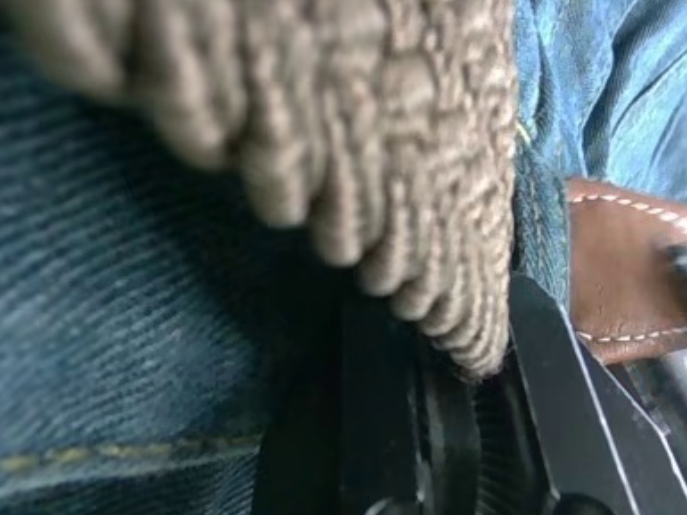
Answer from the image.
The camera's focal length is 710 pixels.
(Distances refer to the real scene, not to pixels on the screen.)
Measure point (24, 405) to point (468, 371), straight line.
about 1.6 inches
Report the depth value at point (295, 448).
about 2.5 inches
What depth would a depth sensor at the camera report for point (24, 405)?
about 2.4 inches
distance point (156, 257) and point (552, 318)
about 1.6 inches
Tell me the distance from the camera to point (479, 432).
about 2.6 inches
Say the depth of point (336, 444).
about 2.4 inches
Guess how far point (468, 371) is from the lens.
about 2.6 inches
